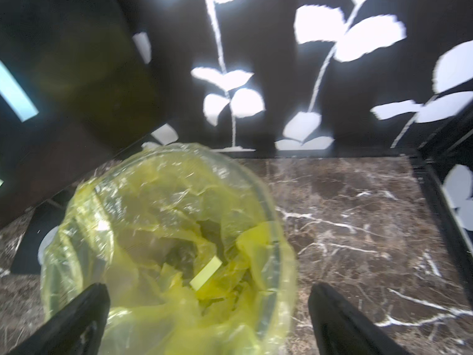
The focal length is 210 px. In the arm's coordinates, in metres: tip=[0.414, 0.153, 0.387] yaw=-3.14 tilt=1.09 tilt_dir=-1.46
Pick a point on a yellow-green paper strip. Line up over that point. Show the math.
Yellow-green paper strip: at (205, 272)
Where the gripper would land: (245, 323)
Offset right in the picture ≈ -0.065 m
Offset up in the picture ≈ 0.073 m
Picture right, in the arm's axes = (cos(yaw), sin(yaw)) = (cos(-3.14), sin(-3.14)) = (-1.000, -0.002)
Picture up, in the arm's axes = (-sin(yaw), cos(yaw)) = (0.002, -1.000)
Move = offset right × picture right + offset up × picture up = -0.065 × (-1.000, -0.002) + 0.073 × (0.002, -1.000) = (0.065, -0.073) m
Goal = tip + move = (0.414, 0.153) + (0.065, -0.073) = (0.479, 0.080) m
Length of the move = √(0.065² + (-0.073)²) = 0.098 m
Lined up before moving (within 0.02 m)? 0.098 ≥ 0.02, so no
